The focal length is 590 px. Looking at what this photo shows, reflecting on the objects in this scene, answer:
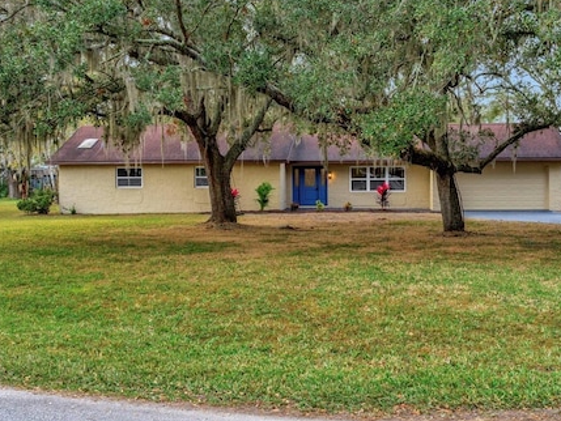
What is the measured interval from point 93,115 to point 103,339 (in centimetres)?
877

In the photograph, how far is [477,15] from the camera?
764 cm

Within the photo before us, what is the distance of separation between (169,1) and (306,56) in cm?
269

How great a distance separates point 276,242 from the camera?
42.7 feet

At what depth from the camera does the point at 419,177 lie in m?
24.0

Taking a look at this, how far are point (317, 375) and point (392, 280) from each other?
3995 millimetres

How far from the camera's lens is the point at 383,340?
5446 mm

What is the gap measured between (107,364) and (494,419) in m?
3.03

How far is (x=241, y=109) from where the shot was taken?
13.5 metres

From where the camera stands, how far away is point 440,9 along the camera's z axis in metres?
7.56

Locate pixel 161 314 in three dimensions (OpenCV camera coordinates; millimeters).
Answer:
(-1322, 1157, 6630)

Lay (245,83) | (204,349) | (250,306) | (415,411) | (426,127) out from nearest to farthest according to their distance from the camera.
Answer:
(415,411)
(204,349)
(250,306)
(426,127)
(245,83)

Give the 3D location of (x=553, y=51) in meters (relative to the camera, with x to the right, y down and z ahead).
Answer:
(4.01, -2.33, 8.36)

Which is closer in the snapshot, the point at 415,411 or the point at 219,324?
the point at 415,411

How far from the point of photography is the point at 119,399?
4.19 m

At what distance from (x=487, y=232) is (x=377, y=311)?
30.4ft

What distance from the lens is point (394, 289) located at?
7.65 metres

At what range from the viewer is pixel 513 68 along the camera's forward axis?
1111 cm

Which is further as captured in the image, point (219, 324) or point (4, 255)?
point (4, 255)

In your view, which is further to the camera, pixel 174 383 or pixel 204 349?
pixel 204 349

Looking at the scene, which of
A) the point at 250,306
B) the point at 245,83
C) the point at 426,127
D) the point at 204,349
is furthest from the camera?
the point at 245,83

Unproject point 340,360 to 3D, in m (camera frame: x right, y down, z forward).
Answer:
(0.51, 1.25, 4.91)

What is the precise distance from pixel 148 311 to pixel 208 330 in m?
1.13
